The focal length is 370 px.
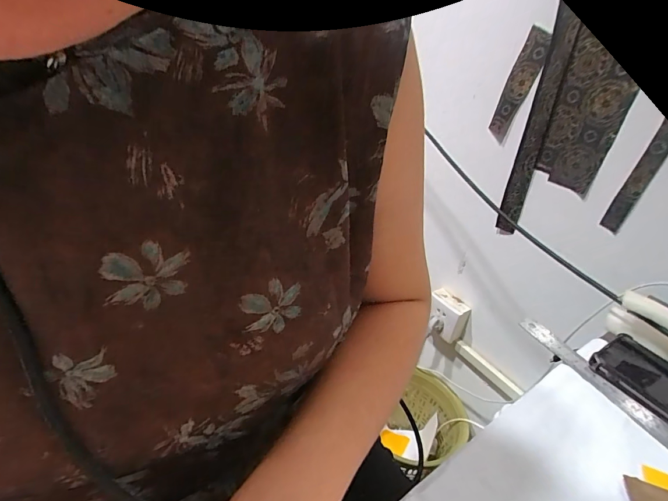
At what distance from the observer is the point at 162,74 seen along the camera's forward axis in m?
0.141

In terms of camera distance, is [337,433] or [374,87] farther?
[337,433]

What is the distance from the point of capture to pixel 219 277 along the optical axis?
0.593 feet

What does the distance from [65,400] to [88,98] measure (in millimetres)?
132

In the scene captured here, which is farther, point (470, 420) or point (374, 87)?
point (470, 420)

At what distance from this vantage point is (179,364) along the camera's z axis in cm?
18.6

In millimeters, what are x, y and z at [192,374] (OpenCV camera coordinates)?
(-73, 64, 191)

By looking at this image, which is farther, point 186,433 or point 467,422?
point 467,422

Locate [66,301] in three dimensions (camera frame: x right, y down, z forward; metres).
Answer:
(-0.106, 0.020, 0.147)

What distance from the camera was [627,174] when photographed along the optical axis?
0.573 metres

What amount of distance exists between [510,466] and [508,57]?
678mm

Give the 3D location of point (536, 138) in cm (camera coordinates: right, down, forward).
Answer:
(35.7, -19.7, 65.3)

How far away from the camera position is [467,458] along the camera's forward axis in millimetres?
285

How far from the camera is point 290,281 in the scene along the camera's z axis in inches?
7.94

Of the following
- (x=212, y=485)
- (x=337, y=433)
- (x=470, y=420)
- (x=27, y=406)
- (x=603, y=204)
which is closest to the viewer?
(x=27, y=406)

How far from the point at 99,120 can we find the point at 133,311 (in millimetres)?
82

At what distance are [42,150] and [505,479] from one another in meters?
0.337

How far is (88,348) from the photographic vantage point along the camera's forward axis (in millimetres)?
160

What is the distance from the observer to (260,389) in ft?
0.689

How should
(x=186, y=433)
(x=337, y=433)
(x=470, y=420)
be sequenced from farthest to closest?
1. (x=470, y=420)
2. (x=337, y=433)
3. (x=186, y=433)

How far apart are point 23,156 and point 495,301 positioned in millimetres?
779

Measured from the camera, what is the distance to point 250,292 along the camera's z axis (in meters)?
0.189

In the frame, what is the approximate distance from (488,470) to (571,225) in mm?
541
